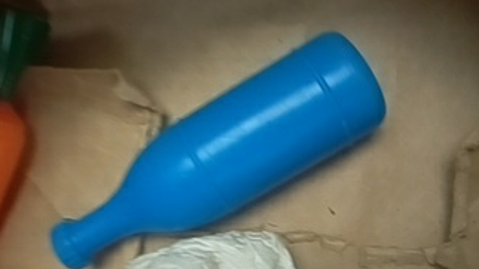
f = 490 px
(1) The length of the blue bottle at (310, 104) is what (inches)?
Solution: 4.3in
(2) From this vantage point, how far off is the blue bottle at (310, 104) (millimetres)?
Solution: 137mm
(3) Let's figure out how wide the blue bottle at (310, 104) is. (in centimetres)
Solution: 3.2cm
